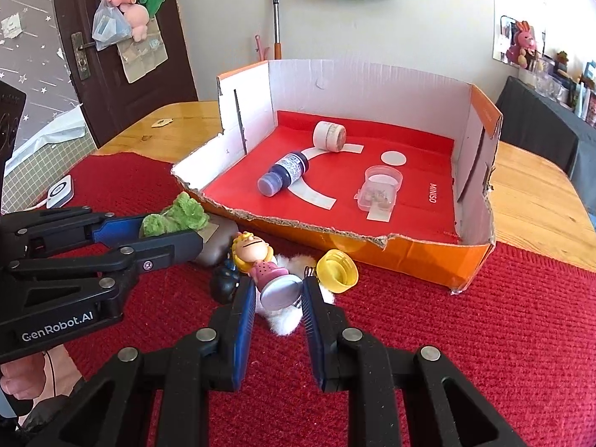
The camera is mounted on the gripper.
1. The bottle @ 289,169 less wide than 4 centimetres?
yes
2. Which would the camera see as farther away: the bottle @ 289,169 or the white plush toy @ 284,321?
the bottle
